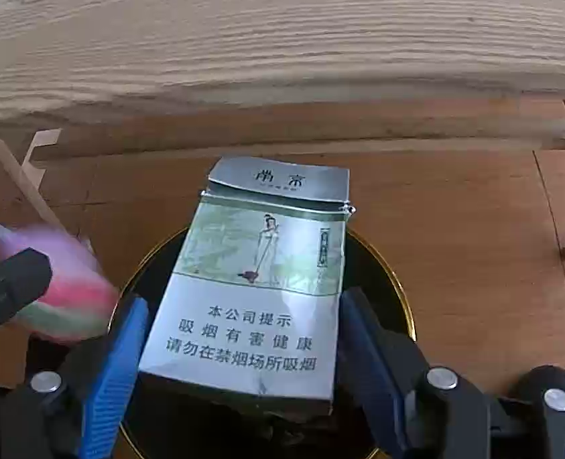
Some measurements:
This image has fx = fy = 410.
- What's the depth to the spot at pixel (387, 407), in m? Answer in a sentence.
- Looking through the camera, the spot at pixel (387, 407) is about 0.079 m away.
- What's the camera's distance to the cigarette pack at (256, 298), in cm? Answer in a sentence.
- The camera is separated from the cigarette pack at (256, 298) by 12.2 cm.
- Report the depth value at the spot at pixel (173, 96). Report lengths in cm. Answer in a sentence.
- The spot at pixel (173, 96) has a depth from the camera of 16.5 cm.
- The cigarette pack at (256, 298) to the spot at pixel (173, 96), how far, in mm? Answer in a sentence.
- A string stretched from the cigarette pack at (256, 298) to the spot at pixel (173, 96) would measure 97 mm.
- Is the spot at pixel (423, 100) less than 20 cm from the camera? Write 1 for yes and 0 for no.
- 1
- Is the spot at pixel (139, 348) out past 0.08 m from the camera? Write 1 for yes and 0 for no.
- 1
